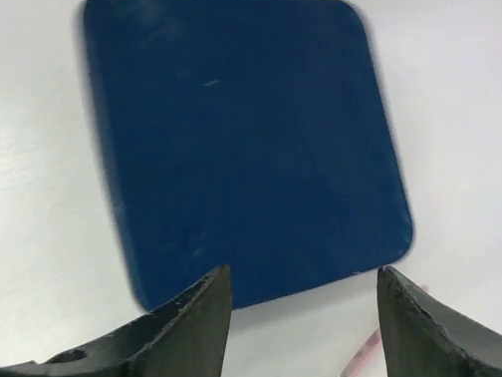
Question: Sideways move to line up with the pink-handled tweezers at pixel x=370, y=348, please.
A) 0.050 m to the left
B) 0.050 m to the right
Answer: B

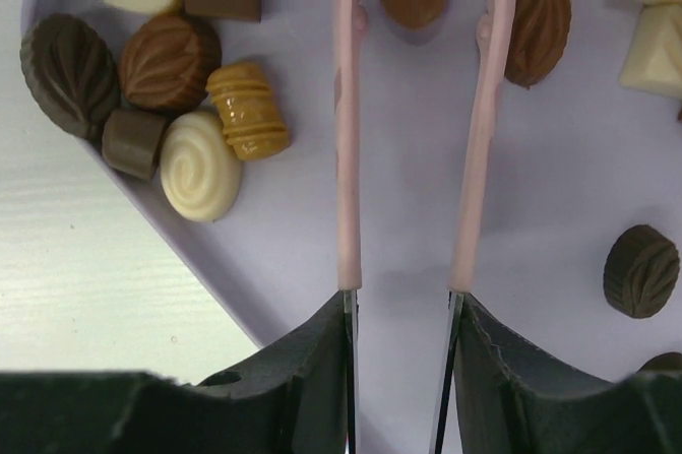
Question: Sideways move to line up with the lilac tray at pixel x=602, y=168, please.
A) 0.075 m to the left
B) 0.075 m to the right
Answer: B

